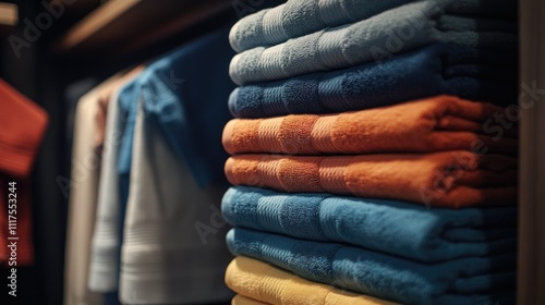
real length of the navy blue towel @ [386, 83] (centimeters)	34.8
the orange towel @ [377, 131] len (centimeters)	34.9
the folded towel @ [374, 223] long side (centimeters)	35.3
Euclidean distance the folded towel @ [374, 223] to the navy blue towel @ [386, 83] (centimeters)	16.8
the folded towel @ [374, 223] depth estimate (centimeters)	116.1
